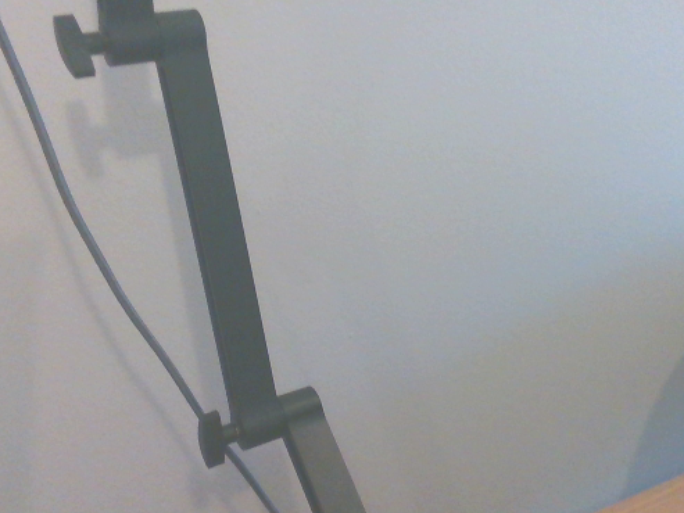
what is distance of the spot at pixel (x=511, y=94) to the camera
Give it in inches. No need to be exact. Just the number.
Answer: 28
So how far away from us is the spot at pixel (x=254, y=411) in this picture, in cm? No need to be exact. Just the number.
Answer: 50
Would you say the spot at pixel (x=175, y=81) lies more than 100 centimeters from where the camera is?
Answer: No
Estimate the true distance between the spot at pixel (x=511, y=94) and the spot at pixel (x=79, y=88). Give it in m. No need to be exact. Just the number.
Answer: 0.35
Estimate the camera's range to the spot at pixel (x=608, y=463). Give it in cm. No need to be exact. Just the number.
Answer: 91
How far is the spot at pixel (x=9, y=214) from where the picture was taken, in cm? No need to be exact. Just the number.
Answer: 55
